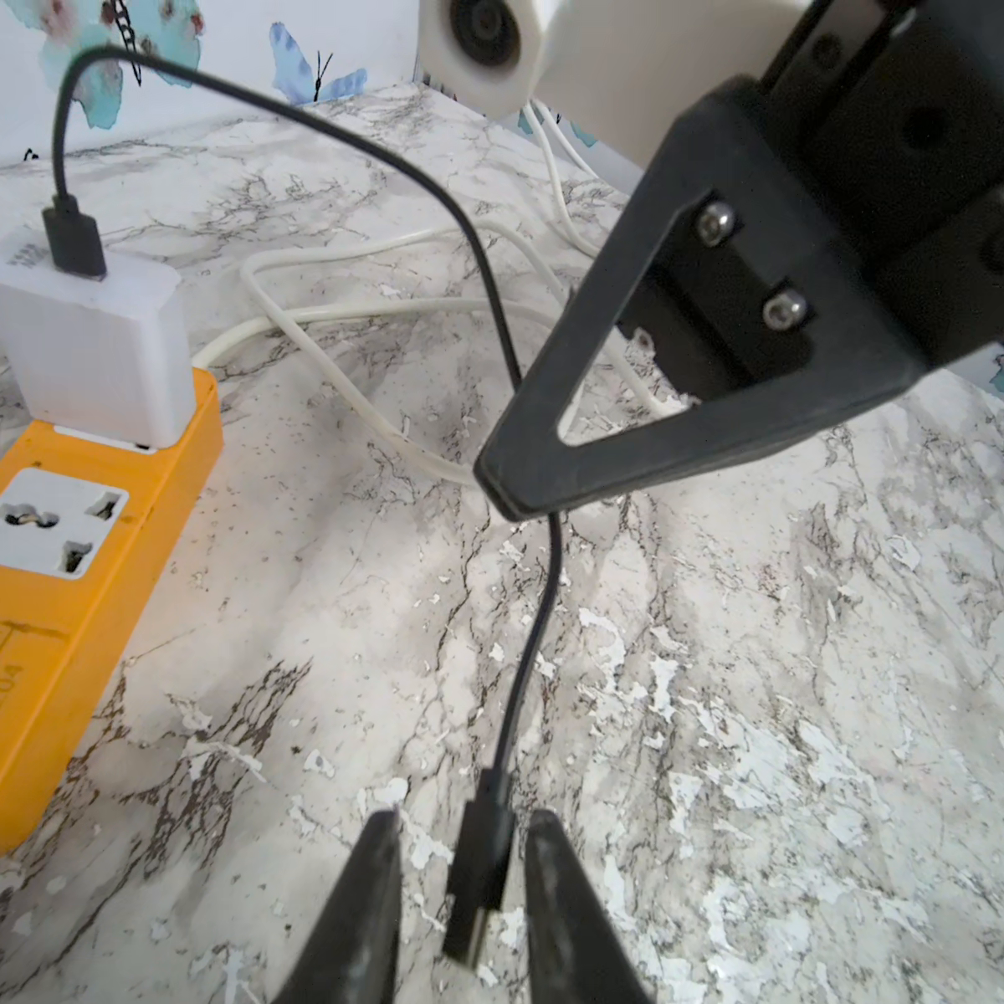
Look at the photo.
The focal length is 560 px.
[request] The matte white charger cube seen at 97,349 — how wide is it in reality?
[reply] Approx. 5.8 centimetres
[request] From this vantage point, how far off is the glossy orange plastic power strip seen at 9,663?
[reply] Approx. 14.6 centimetres
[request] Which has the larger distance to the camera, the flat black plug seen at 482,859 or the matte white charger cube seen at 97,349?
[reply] The matte white charger cube
